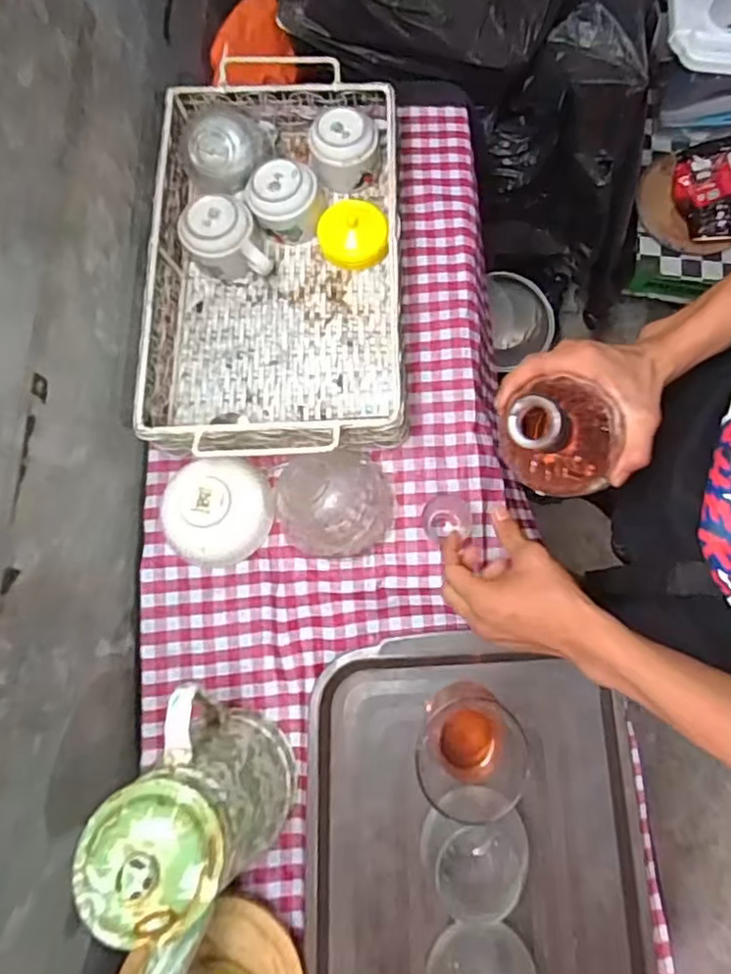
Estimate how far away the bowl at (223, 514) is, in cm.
62.0
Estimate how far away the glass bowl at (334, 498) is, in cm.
62.0
